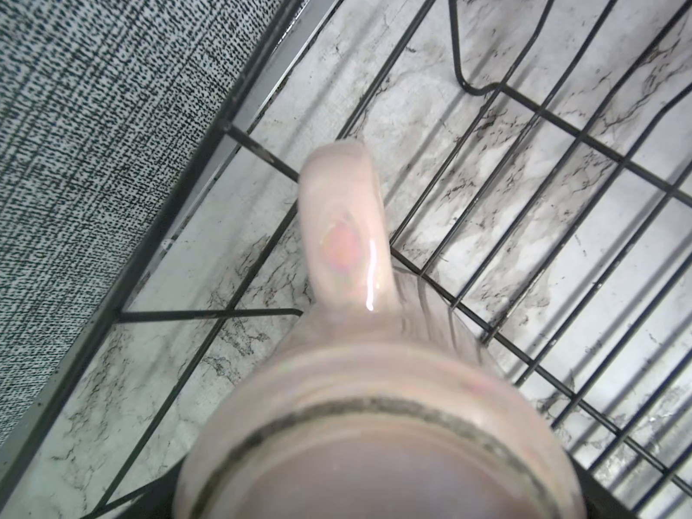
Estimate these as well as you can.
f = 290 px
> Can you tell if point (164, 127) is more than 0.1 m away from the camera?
Yes.
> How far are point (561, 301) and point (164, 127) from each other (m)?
As the crow flies, point (561, 301) to point (164, 127) is 0.293 m.
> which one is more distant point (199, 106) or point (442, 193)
Of point (199, 106) and point (442, 193), the more remote from the camera is point (199, 106).
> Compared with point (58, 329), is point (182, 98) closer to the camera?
Yes.
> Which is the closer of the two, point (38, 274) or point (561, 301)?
Between point (38, 274) and point (561, 301), the one closer to the camera is point (561, 301).
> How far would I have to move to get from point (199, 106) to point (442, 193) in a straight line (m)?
The vector from point (199, 106) to point (442, 193) has a length of 0.196 m.
